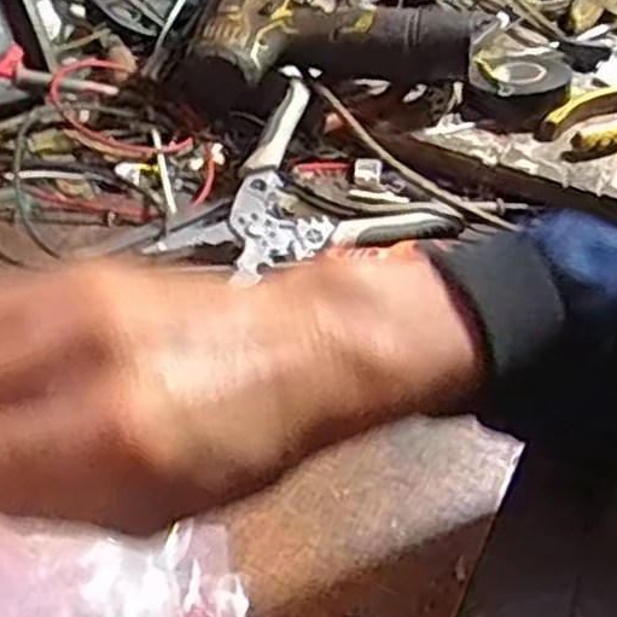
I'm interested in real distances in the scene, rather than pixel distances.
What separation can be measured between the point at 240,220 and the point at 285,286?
0.872 feet

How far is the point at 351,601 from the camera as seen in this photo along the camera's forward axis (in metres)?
0.407

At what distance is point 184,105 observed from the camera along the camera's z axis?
64.9 cm

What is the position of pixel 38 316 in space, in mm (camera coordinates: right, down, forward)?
(-73, 2, 249)

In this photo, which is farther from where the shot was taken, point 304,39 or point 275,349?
point 304,39

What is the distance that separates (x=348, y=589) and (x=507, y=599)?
99.6 cm

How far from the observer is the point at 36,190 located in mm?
583

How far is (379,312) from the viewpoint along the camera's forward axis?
0.294m

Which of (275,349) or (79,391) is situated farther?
(275,349)

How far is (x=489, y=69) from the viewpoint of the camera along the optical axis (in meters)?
0.660

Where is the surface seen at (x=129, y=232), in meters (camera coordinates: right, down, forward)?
(-0.110, -0.047, 0.564)

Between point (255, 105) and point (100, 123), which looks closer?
point (100, 123)

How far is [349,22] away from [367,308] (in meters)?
0.364

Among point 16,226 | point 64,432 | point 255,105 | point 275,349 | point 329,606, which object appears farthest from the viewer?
point 255,105

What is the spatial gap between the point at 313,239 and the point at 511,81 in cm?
20.5

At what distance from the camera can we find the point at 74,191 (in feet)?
1.912

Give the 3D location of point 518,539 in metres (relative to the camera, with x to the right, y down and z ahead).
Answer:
(0.300, 0.327, 1.348)

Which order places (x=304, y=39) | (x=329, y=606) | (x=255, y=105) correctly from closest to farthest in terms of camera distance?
(x=329, y=606), (x=304, y=39), (x=255, y=105)

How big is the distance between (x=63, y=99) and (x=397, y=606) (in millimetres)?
403

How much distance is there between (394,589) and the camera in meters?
0.414

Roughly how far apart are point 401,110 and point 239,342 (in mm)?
406

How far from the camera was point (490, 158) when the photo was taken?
0.620 meters

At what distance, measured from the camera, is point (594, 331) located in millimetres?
319
